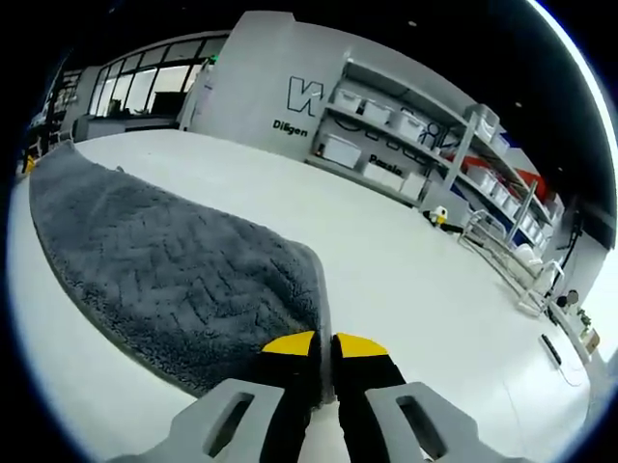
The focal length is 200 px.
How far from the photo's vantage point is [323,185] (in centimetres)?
58.6

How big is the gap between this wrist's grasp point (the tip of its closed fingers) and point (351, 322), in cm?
3.3

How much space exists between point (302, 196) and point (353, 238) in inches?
6.20

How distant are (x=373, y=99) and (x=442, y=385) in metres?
2.71

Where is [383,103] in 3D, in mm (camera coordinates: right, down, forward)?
(783, -1697, 2031)

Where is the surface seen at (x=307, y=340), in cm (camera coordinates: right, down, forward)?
(-0.6, 4.9, 9.3)

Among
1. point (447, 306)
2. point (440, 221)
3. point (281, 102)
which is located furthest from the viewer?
point (281, 102)

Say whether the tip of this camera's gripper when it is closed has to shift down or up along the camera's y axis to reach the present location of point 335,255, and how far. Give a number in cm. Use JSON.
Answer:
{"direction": "up", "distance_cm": 3.8}

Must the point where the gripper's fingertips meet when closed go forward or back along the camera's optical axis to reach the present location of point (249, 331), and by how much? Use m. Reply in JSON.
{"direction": "back", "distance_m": 0.023}

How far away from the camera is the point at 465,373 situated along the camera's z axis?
0.13 metres

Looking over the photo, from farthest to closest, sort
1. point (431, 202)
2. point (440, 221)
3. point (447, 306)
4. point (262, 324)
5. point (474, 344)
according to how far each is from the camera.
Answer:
point (431, 202), point (440, 221), point (447, 306), point (474, 344), point (262, 324)

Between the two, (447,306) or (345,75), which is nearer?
(447,306)

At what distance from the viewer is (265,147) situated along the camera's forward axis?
234.5cm

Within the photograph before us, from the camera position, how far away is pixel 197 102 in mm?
1730

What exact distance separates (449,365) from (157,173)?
48.8 cm

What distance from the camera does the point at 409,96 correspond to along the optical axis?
1.71 m

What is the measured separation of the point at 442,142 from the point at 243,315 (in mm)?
2951

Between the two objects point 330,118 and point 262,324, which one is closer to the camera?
point 262,324

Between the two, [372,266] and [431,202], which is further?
[431,202]

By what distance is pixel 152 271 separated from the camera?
103mm

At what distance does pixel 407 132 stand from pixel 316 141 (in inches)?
42.79

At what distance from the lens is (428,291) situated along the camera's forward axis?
24.9 cm

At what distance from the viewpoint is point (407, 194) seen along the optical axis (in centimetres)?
211.4

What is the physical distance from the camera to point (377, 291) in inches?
8.19

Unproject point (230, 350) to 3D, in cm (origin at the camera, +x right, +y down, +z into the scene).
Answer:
(-4.8, 5.9, 9.0)

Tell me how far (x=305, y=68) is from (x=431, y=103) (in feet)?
5.08

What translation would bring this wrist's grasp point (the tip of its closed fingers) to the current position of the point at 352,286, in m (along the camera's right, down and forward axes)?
(0.021, -0.009, 0.073)
